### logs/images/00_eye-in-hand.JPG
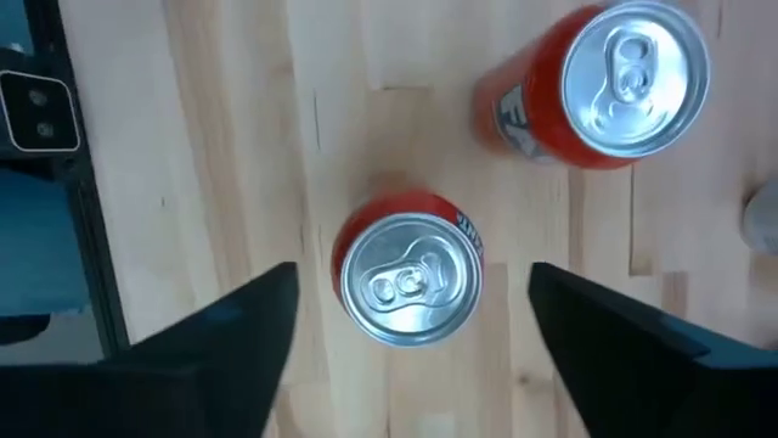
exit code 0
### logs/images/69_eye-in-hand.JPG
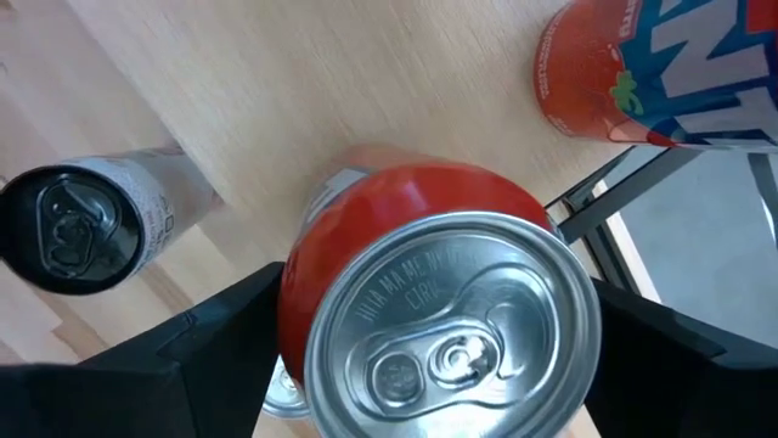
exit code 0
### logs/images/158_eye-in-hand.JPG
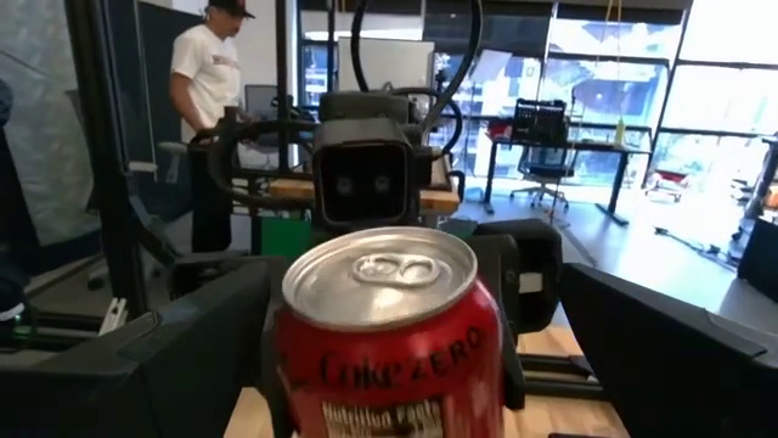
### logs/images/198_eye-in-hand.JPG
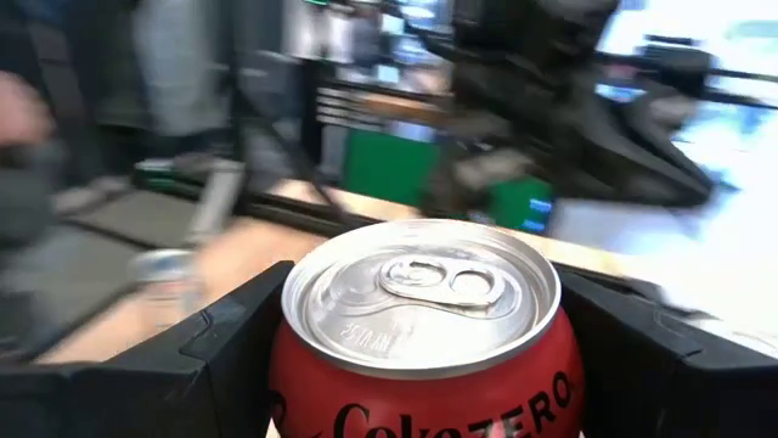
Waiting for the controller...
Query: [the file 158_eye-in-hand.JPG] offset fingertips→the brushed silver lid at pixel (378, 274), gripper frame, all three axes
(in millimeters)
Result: left: 13 millimetres, up: 1 millimetre, forward: 3 millimetres
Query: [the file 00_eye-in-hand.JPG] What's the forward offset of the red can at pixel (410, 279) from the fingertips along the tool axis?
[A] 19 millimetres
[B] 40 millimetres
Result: B
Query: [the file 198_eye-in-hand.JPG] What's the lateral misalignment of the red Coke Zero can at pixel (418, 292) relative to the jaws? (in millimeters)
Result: left: 4 millimetres
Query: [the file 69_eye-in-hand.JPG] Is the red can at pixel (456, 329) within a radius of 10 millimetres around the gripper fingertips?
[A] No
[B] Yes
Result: A
